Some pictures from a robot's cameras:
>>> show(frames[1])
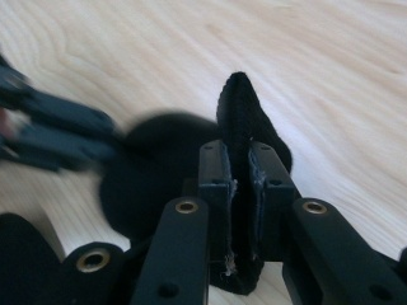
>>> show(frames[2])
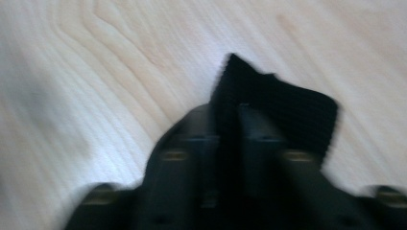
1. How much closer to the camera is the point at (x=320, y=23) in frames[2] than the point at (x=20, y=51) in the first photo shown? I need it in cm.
11.2 centimeters
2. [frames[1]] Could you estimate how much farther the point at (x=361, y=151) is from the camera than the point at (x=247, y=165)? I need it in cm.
8.2 centimeters
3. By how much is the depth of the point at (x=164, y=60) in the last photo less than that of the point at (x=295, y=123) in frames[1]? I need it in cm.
5.3 centimeters
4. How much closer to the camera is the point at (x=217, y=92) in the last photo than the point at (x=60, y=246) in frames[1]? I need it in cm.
6.4 centimeters
